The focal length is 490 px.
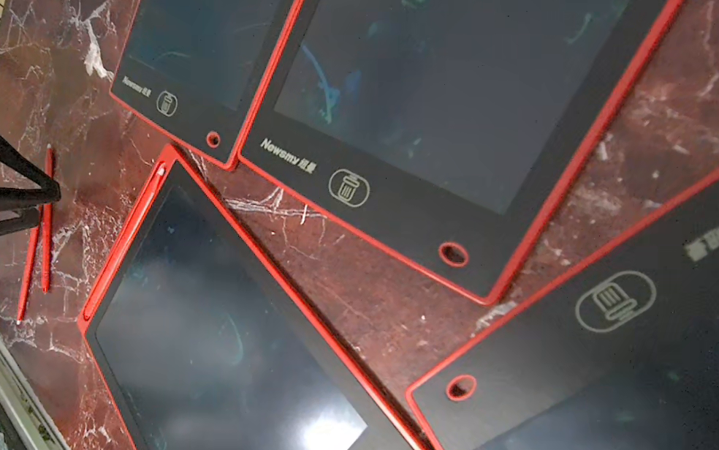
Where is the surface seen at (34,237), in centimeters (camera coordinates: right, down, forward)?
(-27.3, 0.7, 36.4)

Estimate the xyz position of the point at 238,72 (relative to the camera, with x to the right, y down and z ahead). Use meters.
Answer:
(-0.067, -0.077, 0.268)

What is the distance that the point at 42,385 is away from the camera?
1.091ft

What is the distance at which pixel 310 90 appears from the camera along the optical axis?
0.243m

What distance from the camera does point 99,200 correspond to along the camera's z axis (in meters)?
0.328

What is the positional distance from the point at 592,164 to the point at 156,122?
0.231 metres

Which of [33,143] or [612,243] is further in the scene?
[33,143]

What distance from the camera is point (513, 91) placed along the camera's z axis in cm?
19.9

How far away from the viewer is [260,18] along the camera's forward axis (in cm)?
26.7

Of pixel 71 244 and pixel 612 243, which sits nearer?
pixel 612 243

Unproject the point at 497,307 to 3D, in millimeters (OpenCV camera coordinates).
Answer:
(45, 28, 191)

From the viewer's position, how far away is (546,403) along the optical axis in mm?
175

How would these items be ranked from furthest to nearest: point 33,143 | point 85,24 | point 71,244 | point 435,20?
point 33,143 > point 85,24 > point 71,244 > point 435,20

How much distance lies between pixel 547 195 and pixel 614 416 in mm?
67

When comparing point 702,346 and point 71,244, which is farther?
point 71,244

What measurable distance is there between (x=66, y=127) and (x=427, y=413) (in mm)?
344

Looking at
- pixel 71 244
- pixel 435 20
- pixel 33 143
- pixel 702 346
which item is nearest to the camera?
pixel 702 346

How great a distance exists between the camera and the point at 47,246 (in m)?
0.353

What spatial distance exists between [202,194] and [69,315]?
0.160 metres

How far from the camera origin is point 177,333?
262mm

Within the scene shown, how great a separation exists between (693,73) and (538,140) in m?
0.040

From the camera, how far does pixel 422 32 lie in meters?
0.219

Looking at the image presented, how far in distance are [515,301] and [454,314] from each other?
0.021 meters
